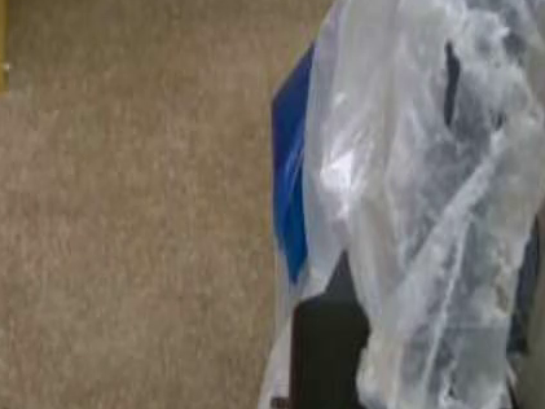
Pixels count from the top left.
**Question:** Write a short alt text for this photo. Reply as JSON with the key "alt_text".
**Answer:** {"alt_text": "Blurry close view of crumpled see-through plastic beside a blue item and a dark object, above a brown speckled floor"}

**Question:** Estimate the distance between the camera and the point at (21, 168). Reply in plain English.
**Answer:** Around 507mm.

**Question:** How much farther than the point at (462, 89) is the point at (203, 58) from the camera? Reply in plain English.
**Answer:** Around 496mm, I think.

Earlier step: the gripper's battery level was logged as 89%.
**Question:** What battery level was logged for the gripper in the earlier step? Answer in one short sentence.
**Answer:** The battery level was logged as 89%.

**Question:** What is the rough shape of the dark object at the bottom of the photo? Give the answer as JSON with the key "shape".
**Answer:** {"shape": "blocky, with a pointed part at the top"}

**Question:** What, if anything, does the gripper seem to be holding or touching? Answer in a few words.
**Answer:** Possibly the crumpled clear plastic; it's unclear

**Question:** What's the depth to the spot seen at (435, 247)? Reply in plain English.
**Answer:** Its depth is about 93mm.

